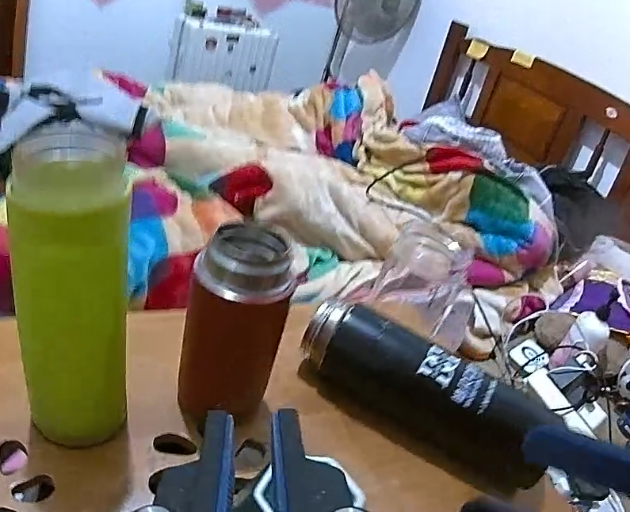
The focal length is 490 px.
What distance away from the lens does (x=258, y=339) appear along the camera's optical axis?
278 millimetres

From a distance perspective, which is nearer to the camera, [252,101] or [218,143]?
[218,143]

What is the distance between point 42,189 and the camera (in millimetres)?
183

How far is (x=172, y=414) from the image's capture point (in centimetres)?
30.6

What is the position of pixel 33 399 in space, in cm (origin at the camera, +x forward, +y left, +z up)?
(24.2, 16.4, -8.2)

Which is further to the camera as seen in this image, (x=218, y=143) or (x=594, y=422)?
(x=218, y=143)

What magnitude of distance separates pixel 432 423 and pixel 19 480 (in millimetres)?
279

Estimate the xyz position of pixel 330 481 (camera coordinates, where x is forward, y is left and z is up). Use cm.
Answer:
(9.1, -0.4, -4.5)

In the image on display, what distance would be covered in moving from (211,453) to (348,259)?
2.221 feet

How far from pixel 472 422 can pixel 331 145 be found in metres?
0.858

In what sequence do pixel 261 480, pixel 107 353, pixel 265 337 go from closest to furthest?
pixel 261 480
pixel 107 353
pixel 265 337

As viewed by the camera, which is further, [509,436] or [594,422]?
[594,422]

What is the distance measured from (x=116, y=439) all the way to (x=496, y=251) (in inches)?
30.68

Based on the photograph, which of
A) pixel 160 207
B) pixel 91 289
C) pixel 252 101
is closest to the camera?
pixel 91 289

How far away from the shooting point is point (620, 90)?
115.8cm

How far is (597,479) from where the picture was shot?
156 mm

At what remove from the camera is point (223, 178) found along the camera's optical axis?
29.52 inches

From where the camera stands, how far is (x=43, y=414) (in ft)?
0.802

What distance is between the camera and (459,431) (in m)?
0.321

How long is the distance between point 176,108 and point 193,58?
70.2 centimetres

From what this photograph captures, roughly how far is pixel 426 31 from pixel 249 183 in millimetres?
1529

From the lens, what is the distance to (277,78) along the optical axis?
7.654 ft

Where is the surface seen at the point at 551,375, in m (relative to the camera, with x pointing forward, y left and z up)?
(0.736, -0.405, -0.189)
